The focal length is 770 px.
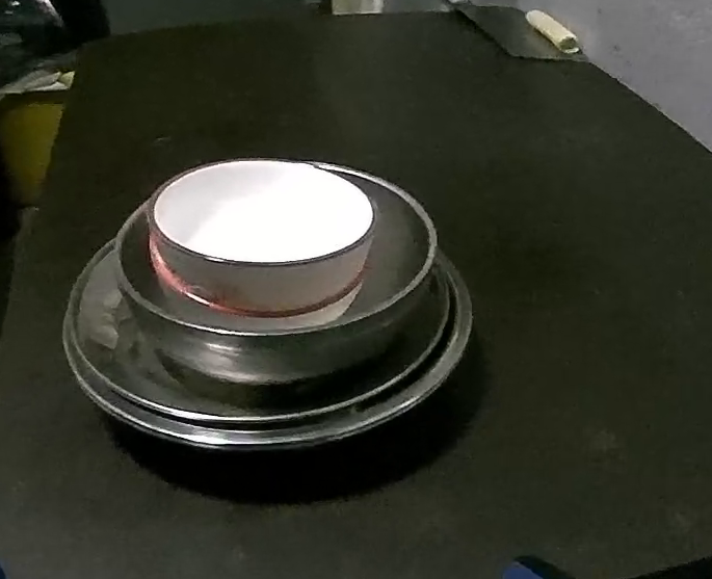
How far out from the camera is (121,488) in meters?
0.259

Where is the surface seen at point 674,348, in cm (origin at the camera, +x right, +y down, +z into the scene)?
(14.7, 2.4, 33.4)

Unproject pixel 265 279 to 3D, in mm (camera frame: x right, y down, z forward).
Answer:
(-30, -4, 257)

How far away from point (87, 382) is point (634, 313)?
249 mm

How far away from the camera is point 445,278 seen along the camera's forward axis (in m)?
0.312

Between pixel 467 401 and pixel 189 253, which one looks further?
pixel 467 401

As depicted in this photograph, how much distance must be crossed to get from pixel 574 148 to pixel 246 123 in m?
0.230

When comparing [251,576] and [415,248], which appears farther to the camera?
[415,248]

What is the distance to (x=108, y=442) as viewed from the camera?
0.278 meters

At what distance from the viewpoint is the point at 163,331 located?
0.839ft

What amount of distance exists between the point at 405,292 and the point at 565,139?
1.020ft

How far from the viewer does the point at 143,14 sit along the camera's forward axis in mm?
1291

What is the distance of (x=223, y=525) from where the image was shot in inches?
9.70

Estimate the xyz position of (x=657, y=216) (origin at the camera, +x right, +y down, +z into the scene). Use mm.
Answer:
(182, -46, 438)

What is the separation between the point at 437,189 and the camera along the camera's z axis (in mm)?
454

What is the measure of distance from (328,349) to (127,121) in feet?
1.209

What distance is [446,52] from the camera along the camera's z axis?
677 millimetres

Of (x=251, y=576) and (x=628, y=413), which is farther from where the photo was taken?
(x=628, y=413)

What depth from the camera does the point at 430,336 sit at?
0.926 ft

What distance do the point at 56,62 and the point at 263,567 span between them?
1782mm

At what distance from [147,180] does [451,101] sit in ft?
0.795

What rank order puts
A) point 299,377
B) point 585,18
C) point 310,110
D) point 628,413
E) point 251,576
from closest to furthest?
point 251,576 → point 299,377 → point 628,413 → point 310,110 → point 585,18

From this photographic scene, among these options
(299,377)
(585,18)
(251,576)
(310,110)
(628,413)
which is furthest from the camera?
(585,18)
